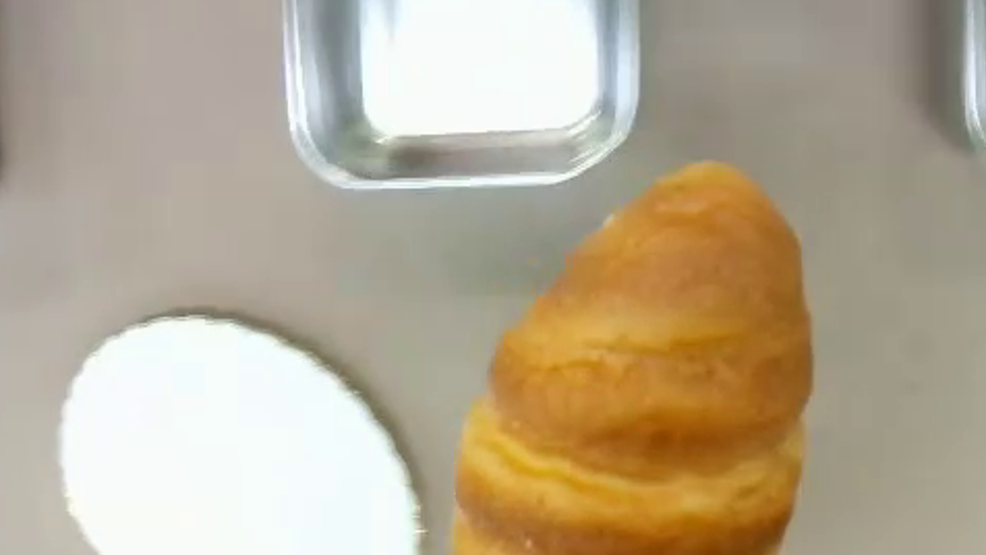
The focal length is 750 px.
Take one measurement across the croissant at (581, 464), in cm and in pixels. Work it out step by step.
Real span ≈ 5.3 cm
Edges: (463, 436), (790, 515)
Span in the image = √((790 - 463)² + (515 - 436)²) = 336 px
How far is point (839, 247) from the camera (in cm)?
33.4
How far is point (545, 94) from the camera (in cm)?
31.1
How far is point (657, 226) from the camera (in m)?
0.104
